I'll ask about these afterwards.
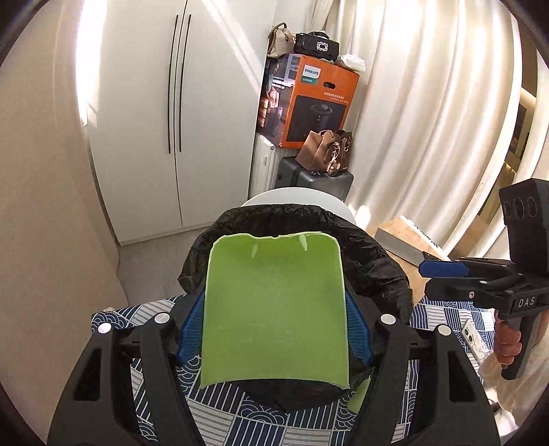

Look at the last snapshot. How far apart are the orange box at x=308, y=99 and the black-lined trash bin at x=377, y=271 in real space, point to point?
Around 987 mm, point to point.
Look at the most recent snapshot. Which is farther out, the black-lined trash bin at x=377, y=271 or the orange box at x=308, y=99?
Looks like the orange box.
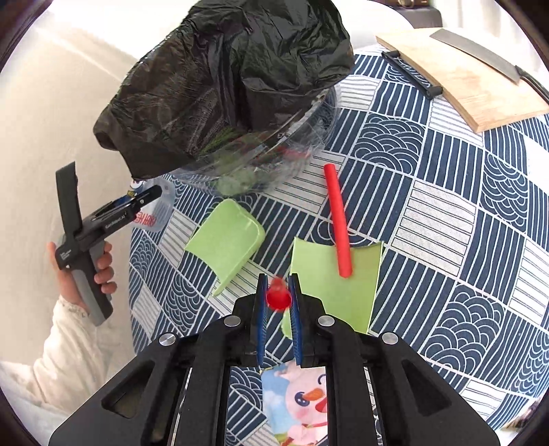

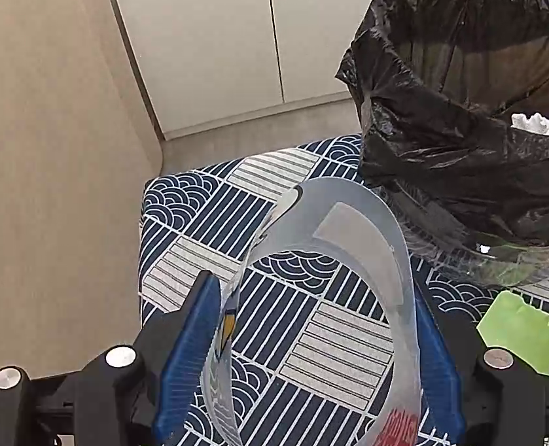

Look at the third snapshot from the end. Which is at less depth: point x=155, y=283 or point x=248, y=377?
Closer: point x=248, y=377
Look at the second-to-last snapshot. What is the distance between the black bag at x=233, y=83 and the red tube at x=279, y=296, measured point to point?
roughly 121 mm
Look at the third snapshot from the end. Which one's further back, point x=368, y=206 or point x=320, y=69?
Looks like point x=368, y=206.
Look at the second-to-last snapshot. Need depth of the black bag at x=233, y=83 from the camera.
That's 92 mm.
